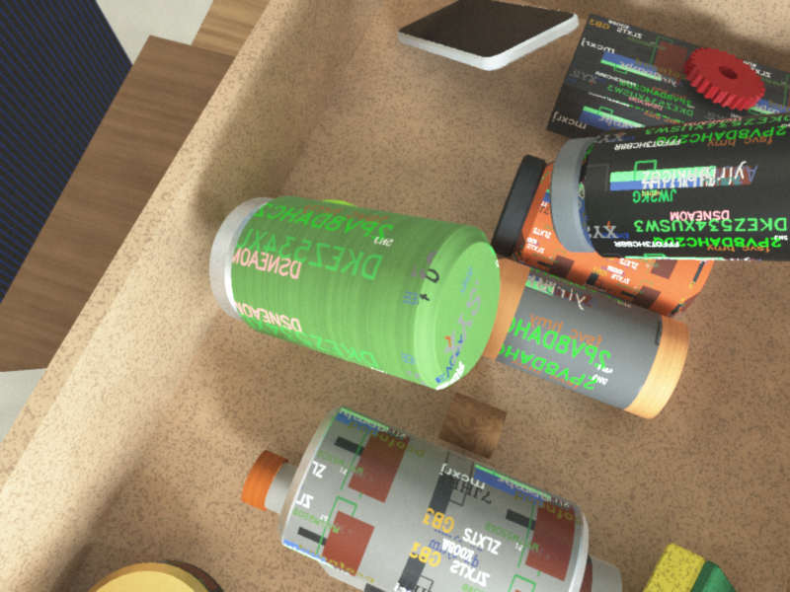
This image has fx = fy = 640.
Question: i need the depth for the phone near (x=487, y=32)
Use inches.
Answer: 16.5 inches

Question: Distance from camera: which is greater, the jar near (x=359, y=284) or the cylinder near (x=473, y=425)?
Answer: the cylinder

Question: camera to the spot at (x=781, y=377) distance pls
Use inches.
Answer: 15.9 inches

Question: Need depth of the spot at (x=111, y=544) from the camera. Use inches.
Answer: 14.7 inches

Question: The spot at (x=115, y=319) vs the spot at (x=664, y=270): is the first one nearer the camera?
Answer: yep

